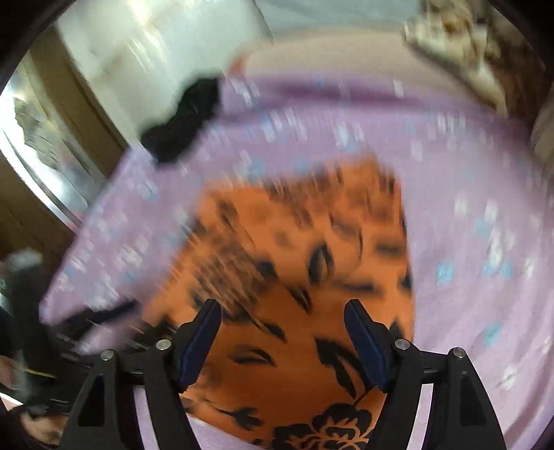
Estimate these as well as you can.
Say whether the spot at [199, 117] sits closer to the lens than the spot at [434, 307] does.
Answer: no
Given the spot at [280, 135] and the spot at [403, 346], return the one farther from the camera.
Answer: the spot at [280, 135]
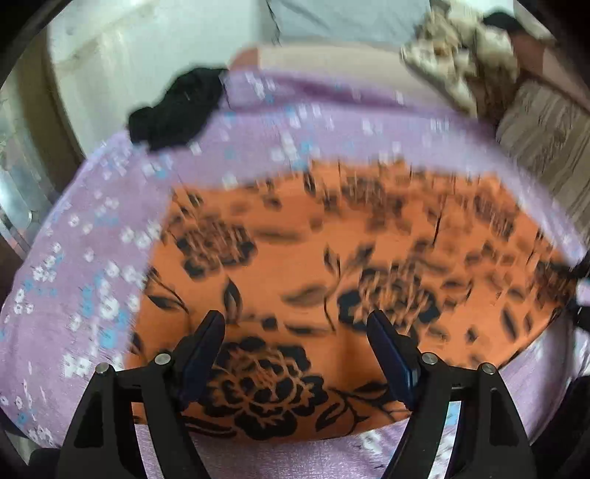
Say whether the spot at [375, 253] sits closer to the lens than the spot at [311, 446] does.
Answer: no
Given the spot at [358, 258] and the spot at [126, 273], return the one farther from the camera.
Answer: the spot at [126, 273]
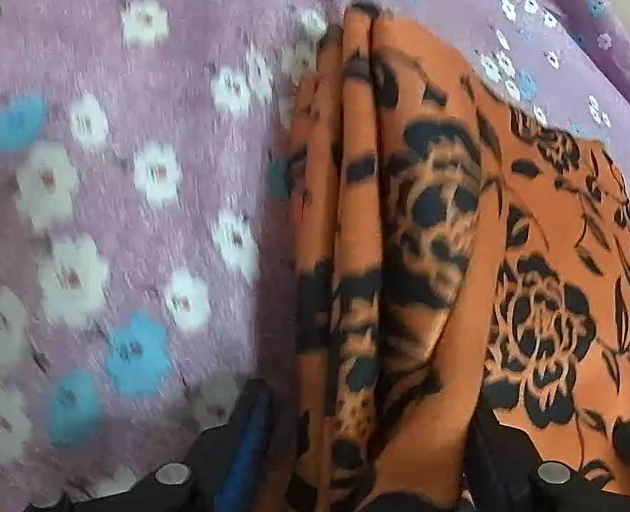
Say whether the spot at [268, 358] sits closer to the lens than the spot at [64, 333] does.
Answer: no
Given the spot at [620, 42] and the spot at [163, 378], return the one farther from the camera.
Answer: the spot at [620, 42]
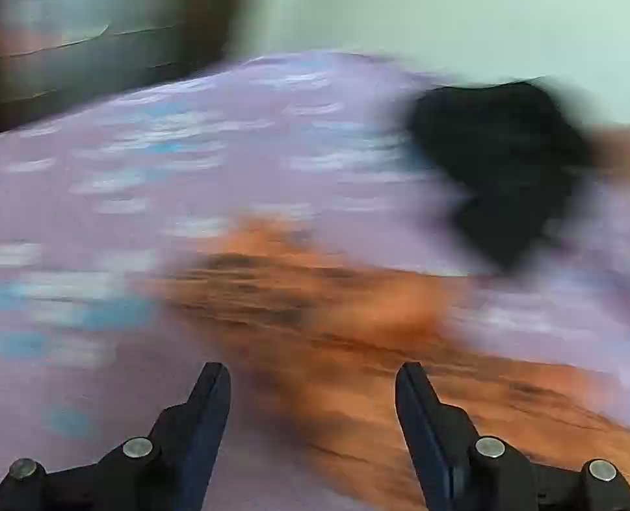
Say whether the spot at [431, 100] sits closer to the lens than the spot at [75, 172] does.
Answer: no
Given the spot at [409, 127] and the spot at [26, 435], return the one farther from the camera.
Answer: the spot at [409, 127]
